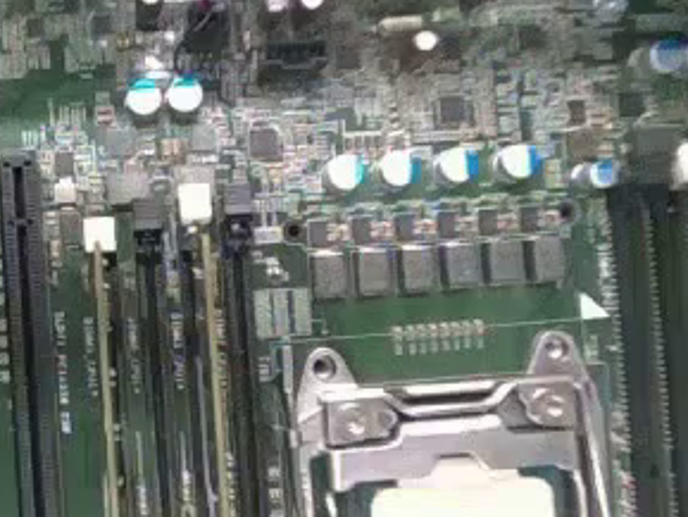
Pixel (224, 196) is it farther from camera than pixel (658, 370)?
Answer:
no
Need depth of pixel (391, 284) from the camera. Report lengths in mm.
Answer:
228 mm
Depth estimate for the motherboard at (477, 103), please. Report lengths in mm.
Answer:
235 mm
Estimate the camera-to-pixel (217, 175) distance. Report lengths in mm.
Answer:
221 mm
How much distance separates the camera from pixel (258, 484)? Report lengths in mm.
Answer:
221 mm
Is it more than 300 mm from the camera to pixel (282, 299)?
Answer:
no
